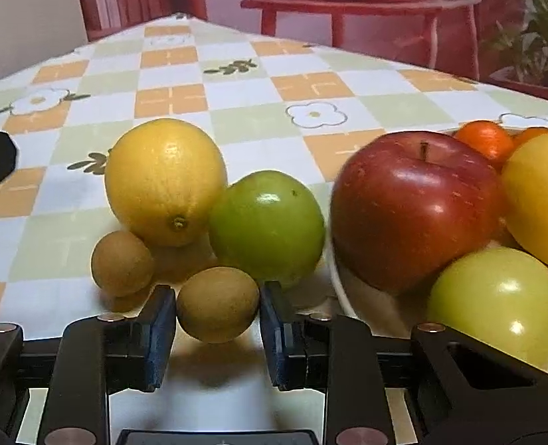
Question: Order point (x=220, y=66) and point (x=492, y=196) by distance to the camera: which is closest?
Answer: Point (x=492, y=196).

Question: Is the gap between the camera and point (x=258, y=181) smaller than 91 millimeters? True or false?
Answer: False.

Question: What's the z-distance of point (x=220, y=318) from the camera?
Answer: 132 millimeters.

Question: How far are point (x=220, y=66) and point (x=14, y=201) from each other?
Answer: 233 millimeters.

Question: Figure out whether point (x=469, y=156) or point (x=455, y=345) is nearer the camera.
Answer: Point (x=455, y=345).

